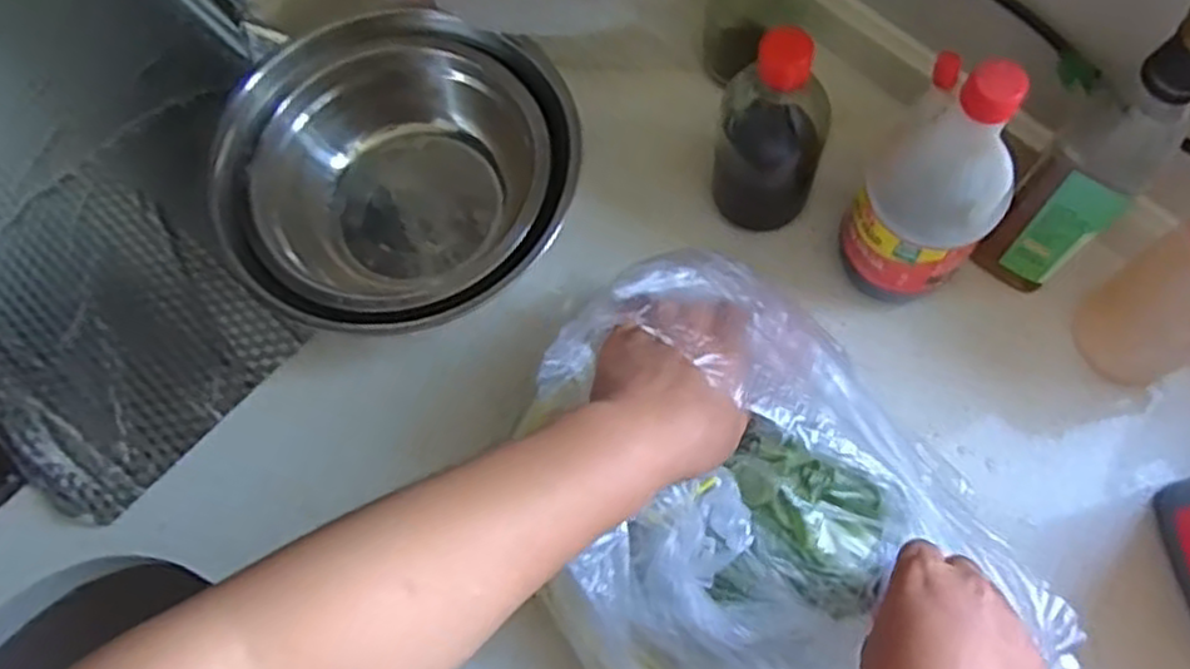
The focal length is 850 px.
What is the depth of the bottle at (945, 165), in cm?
51.2
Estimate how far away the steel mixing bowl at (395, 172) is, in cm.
62.3
